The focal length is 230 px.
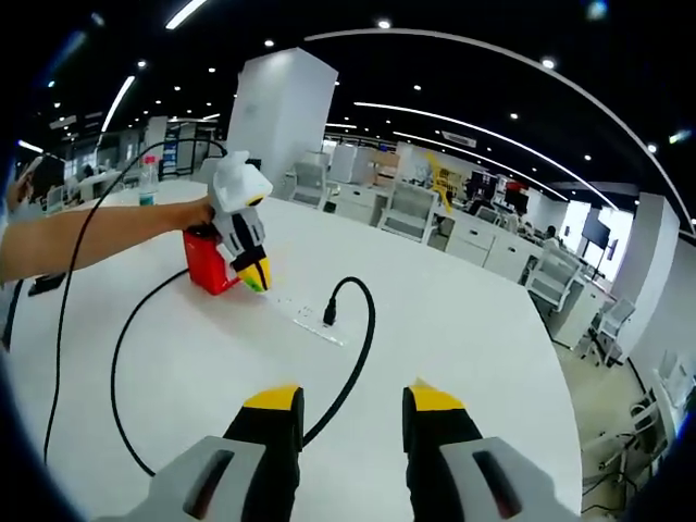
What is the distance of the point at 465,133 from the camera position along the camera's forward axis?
12.825ft

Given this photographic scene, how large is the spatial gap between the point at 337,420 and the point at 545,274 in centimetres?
232.2

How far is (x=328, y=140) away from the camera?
484.4 cm

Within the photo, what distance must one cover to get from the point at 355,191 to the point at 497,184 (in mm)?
3341

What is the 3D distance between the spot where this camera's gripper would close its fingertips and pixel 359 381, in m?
0.148

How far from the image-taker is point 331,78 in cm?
259.6

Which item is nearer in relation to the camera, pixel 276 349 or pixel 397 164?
pixel 276 349

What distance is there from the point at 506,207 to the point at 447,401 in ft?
15.443

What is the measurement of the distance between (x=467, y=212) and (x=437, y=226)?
5.211 feet

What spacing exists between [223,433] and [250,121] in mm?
3390

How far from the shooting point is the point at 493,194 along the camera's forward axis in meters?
3.553

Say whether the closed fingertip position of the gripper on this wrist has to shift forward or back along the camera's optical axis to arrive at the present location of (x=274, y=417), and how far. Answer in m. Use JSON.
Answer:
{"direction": "back", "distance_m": 0.052}

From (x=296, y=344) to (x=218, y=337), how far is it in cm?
10.8

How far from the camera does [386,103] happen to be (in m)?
3.865

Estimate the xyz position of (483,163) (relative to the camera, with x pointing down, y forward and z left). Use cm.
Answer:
(-252.5, 416.8, -302.1)

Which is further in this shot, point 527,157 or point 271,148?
point 527,157

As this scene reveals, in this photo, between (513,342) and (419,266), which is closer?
(513,342)

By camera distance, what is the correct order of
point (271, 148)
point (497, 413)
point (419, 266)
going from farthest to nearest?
point (271, 148) > point (419, 266) > point (497, 413)

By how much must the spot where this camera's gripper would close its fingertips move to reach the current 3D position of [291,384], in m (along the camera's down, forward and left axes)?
(0.069, 0.105, 0.078)

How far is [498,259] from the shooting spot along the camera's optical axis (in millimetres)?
1778

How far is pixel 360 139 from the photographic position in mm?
4754

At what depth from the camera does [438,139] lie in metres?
4.240

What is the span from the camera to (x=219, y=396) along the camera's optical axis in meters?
0.190

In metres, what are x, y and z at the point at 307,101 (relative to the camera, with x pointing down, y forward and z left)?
(-2.409, 2.502, 0.608)

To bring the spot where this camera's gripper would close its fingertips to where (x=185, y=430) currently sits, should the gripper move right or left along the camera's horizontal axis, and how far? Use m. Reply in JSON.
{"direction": "left", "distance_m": 0.172}

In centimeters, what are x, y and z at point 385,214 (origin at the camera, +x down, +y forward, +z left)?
(-56.3, 211.2, -32.8)

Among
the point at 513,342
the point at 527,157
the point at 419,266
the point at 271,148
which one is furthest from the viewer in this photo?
the point at 527,157
